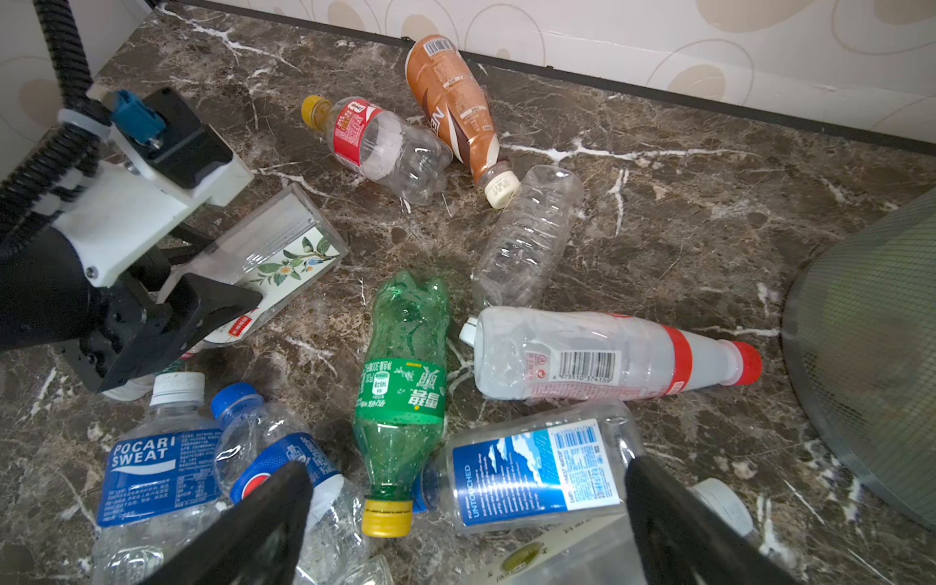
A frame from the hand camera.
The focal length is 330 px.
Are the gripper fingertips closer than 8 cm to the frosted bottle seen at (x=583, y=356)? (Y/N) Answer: N
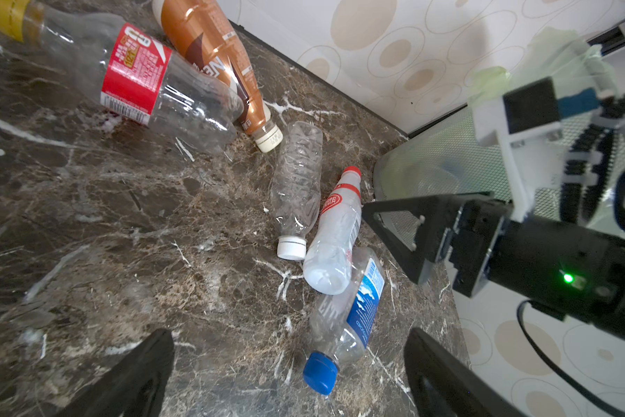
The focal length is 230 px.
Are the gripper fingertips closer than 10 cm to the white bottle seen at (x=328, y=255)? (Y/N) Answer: N
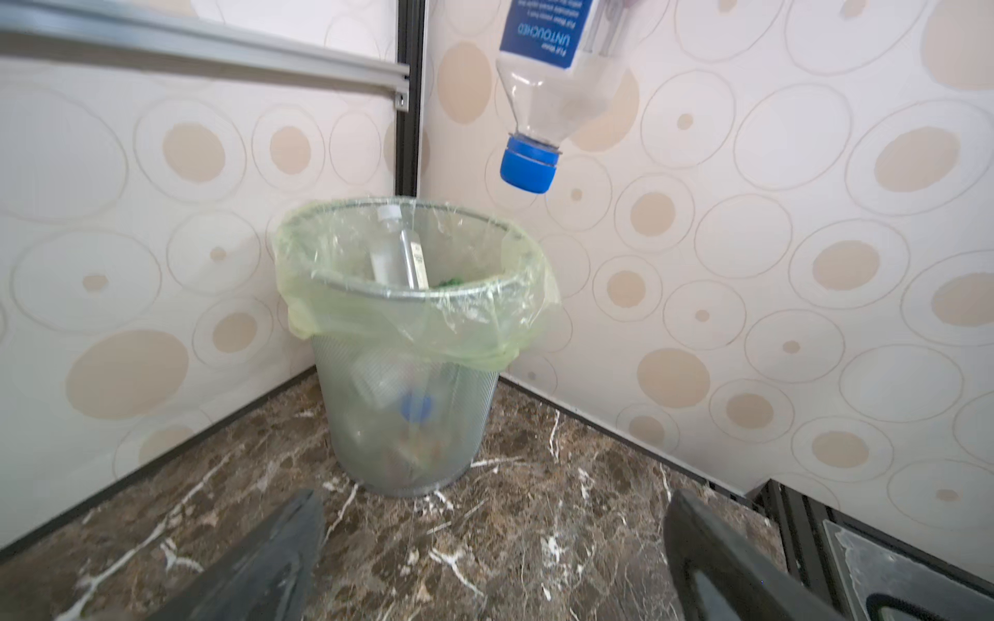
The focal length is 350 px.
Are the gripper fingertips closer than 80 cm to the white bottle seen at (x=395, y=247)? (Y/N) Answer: Y
